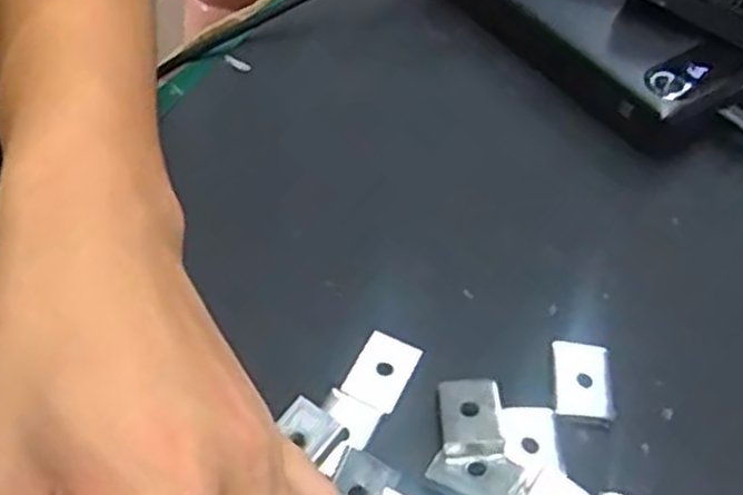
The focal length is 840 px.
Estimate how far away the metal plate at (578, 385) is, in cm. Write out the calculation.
Endpoints: (581, 343), (581, 417)
Actual size ~ 2.6 cm
Size in the image = 417 - 343 = 74 px
Distance from the camera = focal length * actual size / size in the image = 840 * 2.6 / 74 = 29.5 cm
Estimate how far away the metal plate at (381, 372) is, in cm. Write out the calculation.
Endpoints: (398, 339), (363, 403)
Actual size ~ 2.5 cm
Size in the image = sqrt((398 - 363)**2 + (403 - 339)**2) = 73 px
Distance from the camera = focal length * actual size / size in the image = 840 * 2.5 / 73 = 28.8 cm
